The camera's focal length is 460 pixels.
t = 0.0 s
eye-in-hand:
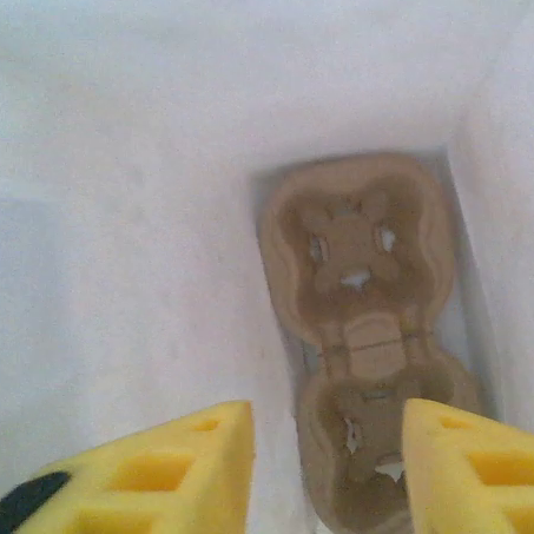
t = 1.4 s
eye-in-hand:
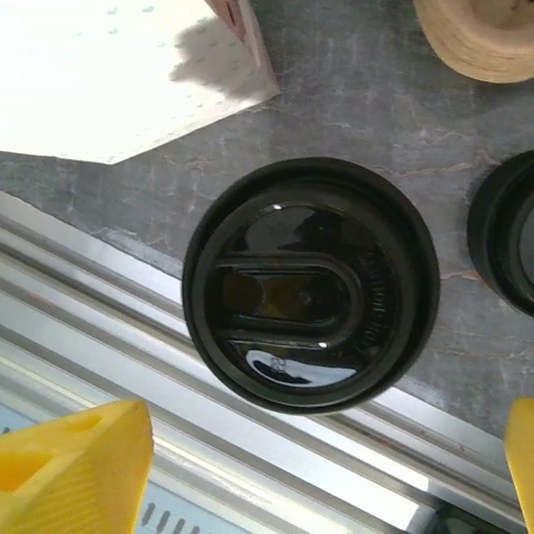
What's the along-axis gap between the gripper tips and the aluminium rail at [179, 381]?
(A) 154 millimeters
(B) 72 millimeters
(A) 154 millimeters
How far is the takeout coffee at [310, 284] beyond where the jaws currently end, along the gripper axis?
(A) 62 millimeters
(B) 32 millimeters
(A) 62 millimeters
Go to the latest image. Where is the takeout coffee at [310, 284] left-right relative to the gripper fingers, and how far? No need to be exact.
left by 6 millimeters
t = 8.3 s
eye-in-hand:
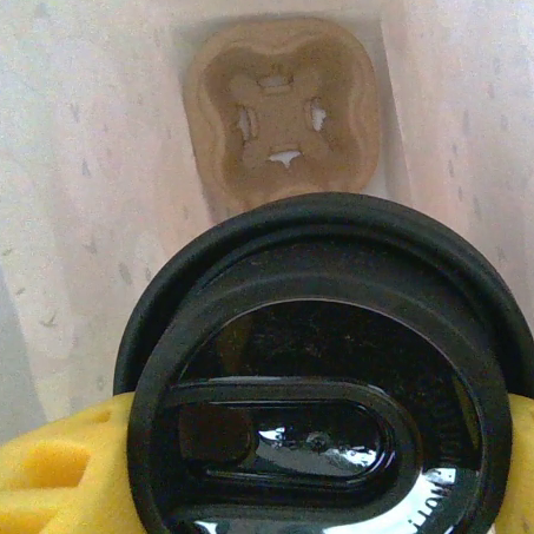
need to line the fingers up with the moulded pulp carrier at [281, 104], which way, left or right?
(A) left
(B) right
(A) left
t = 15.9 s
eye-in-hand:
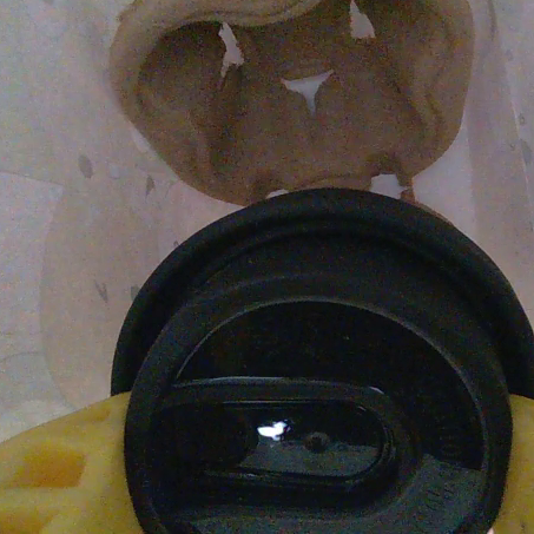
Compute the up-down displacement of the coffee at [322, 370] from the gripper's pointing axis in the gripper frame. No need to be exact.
up by 18 millimeters
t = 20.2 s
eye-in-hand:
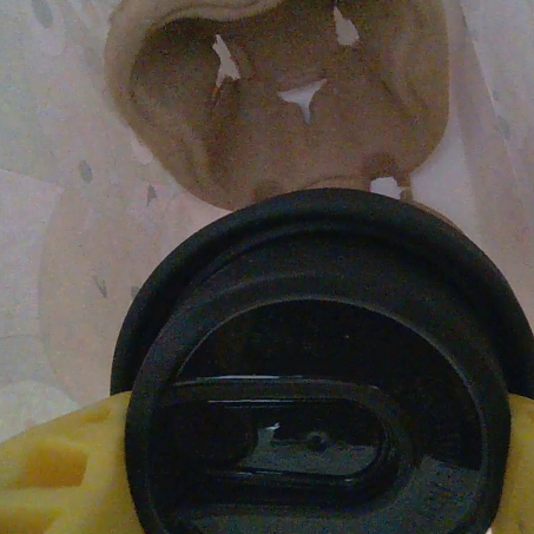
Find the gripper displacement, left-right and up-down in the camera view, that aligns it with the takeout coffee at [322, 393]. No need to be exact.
left by 1 millimeter, up by 17 millimeters
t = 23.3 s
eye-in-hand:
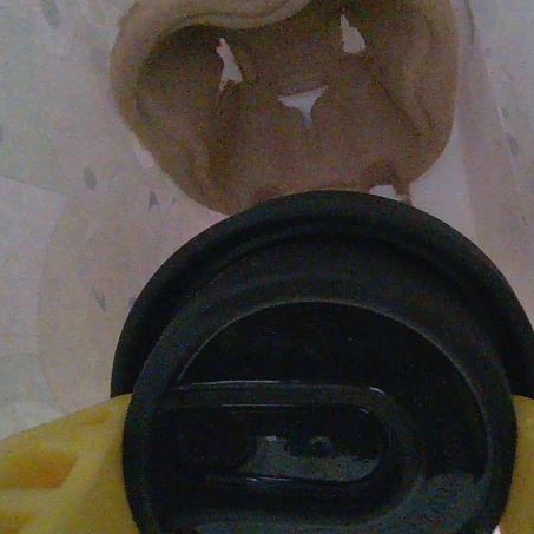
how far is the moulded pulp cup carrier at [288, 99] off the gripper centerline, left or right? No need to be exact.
left by 16 millimeters
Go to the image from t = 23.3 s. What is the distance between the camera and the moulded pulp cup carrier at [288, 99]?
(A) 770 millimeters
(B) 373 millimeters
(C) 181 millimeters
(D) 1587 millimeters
(C) 181 millimeters
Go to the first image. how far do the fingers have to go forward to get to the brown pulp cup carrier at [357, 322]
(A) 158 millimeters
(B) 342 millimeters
(A) 158 millimeters
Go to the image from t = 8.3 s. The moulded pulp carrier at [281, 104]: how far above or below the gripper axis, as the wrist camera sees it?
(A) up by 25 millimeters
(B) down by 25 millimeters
(A) up by 25 millimeters
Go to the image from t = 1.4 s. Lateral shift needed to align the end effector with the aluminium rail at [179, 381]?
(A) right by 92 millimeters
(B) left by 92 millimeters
(B) left by 92 millimeters
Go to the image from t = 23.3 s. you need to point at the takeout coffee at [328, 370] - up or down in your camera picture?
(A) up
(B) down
(A) up
